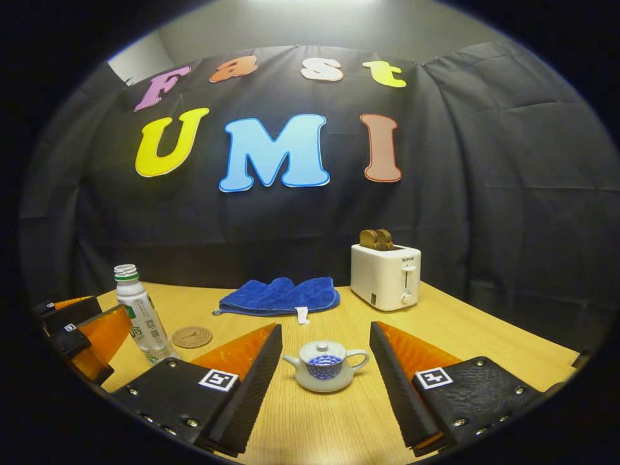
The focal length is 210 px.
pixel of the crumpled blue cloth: (280, 295)
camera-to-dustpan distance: Not in this picture.
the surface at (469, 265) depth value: 0.578 metres.
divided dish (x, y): No divided dish visible.
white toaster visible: Yes.
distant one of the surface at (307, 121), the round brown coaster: The surface at (307, 121).
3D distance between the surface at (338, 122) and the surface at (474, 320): 0.901 metres.
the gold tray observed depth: Not in frame.
